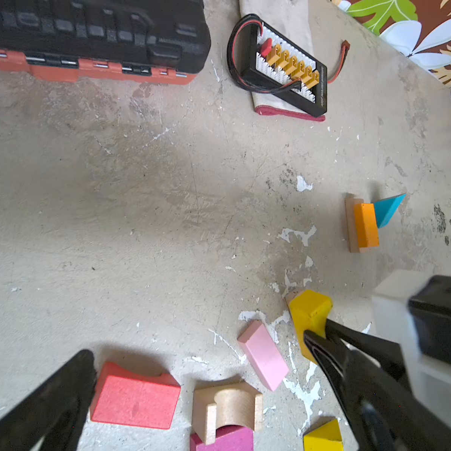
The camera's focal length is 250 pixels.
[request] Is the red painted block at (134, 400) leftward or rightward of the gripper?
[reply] left
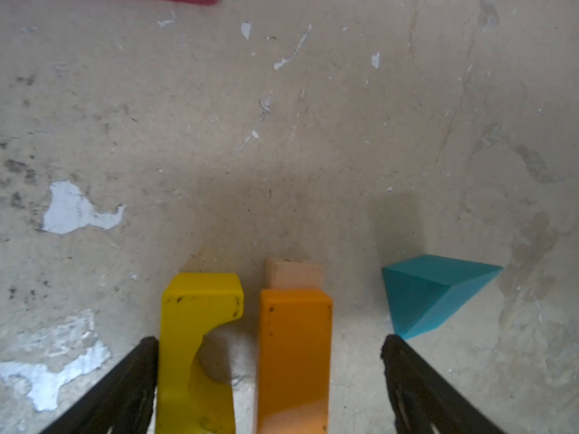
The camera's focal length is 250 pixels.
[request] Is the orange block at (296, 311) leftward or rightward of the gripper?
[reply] right
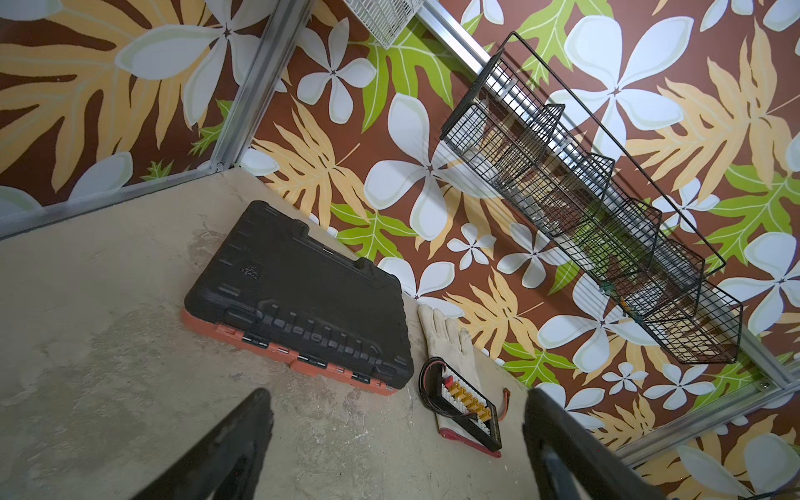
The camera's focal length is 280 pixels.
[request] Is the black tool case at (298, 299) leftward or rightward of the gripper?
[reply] left
